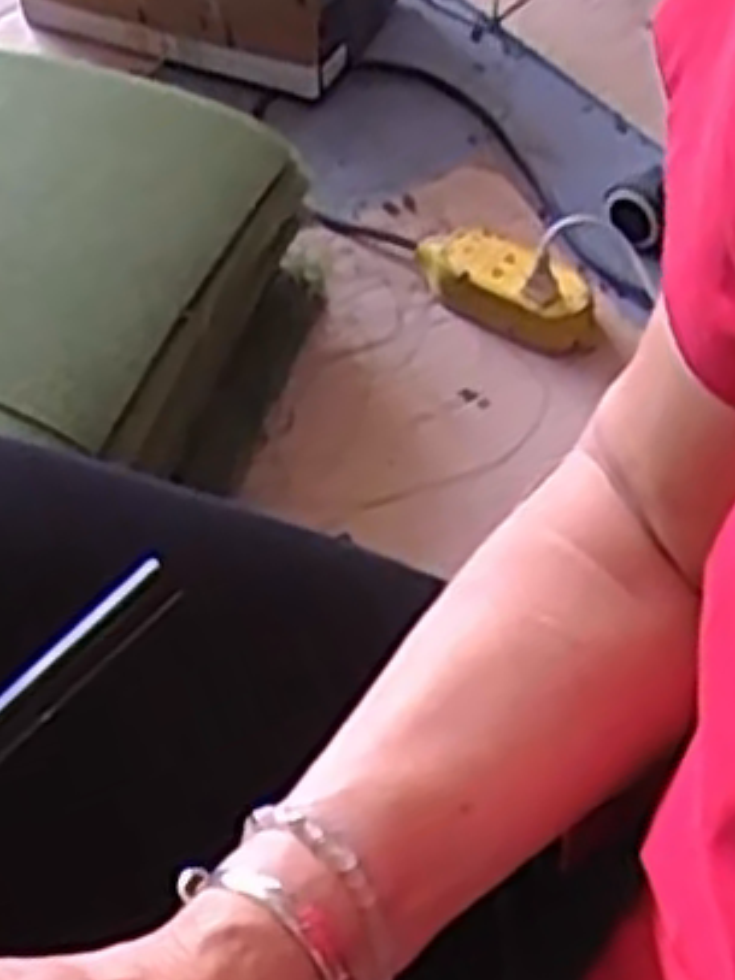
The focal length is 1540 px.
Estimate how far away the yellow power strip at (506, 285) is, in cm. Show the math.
Edges: (416, 263), (596, 315)
Physical size ≈ 13.1 cm
Apparent size = √((596 − 416)² + (315 − 263)²) = 187 px
Distance = focal length × physical size ÷ apparent size = 1540 × 13.1 ÷ 187 = 107.9 cm
